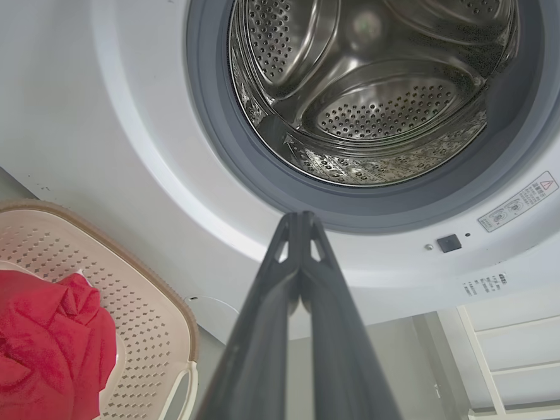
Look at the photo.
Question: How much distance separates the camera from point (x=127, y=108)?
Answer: 0.340 metres

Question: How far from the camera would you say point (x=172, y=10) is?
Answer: 0.276 metres

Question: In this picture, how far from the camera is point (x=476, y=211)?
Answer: 0.321 metres

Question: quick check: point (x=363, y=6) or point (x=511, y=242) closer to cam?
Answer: point (x=511, y=242)

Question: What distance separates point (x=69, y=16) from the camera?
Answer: 0.280 metres

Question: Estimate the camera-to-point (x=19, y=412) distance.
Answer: 0.321 metres

